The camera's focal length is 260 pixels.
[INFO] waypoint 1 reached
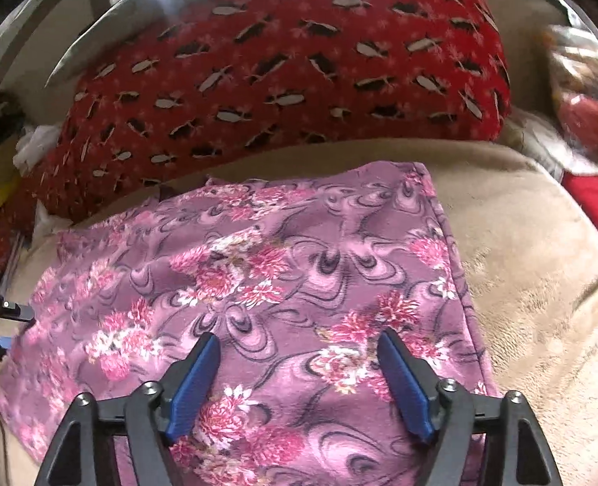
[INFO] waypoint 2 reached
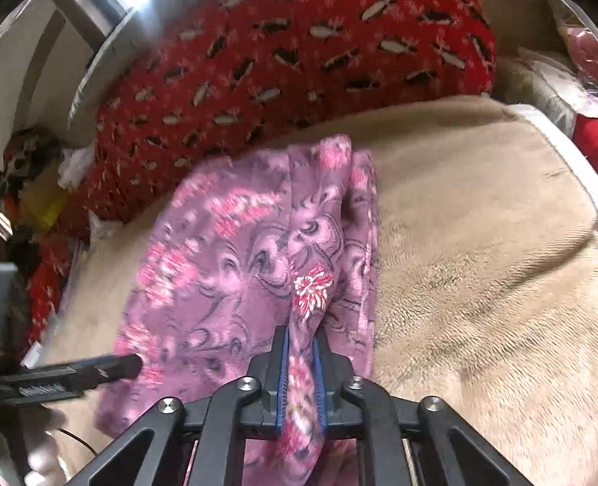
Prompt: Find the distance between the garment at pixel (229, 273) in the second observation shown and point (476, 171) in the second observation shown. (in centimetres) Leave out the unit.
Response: 18.8

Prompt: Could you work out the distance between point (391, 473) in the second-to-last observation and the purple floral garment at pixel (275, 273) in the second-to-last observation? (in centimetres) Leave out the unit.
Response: 11.3

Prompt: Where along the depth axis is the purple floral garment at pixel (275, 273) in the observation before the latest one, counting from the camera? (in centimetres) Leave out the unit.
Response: 13.9

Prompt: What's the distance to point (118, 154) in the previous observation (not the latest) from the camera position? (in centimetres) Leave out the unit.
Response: 34.4

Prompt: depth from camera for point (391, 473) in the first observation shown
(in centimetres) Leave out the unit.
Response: 5.9

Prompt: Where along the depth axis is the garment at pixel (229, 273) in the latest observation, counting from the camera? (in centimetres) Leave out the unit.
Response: 15.3

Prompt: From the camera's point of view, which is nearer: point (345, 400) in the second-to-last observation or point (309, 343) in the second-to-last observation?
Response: point (345, 400) in the second-to-last observation

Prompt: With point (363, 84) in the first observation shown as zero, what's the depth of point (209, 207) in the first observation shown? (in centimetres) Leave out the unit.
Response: -8.6

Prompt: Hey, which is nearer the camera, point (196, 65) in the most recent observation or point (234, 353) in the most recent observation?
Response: point (234, 353) in the most recent observation

